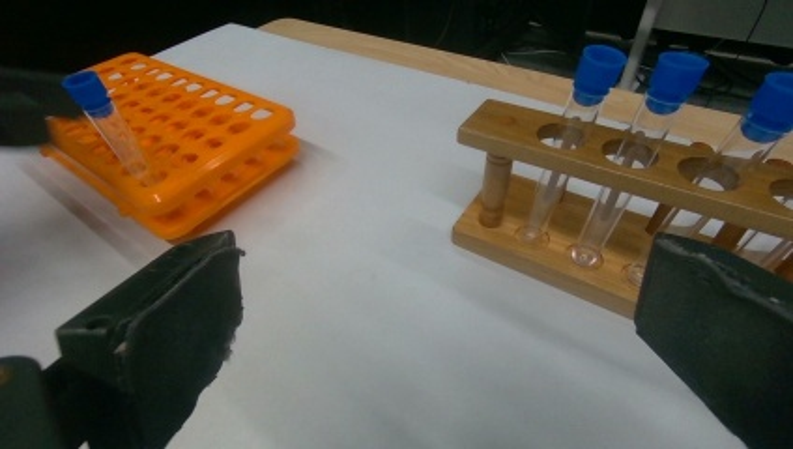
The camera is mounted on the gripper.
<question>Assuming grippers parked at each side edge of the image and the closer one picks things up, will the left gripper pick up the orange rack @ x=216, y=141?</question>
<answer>yes</answer>
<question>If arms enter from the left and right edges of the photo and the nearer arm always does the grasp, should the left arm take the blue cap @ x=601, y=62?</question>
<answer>no</answer>
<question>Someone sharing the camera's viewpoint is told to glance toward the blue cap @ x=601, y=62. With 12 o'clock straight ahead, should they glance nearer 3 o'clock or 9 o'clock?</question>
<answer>3 o'clock</answer>
